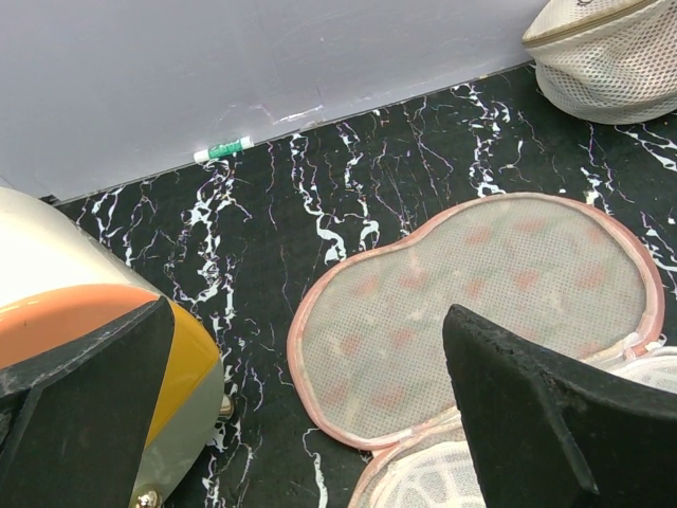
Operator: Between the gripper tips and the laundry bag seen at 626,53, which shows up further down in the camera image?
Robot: The gripper tips.
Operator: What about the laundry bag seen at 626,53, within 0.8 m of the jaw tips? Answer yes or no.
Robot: Yes.
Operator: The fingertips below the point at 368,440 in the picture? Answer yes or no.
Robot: No.
